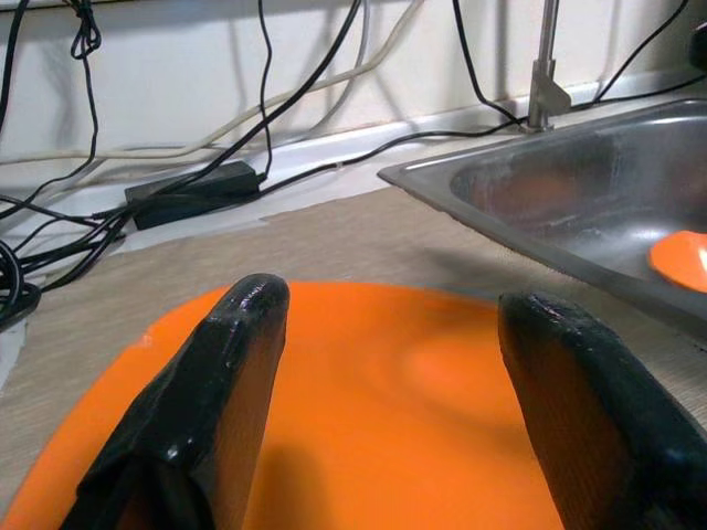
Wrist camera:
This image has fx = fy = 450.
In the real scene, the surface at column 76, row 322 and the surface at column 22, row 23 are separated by 29 cm, point to point.
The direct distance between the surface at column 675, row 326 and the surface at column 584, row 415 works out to 20 cm.
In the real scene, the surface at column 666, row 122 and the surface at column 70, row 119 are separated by 73 cm, point to point.
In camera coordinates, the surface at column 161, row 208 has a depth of 44 cm.
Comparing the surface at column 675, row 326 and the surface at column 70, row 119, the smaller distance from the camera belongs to the surface at column 675, row 326.
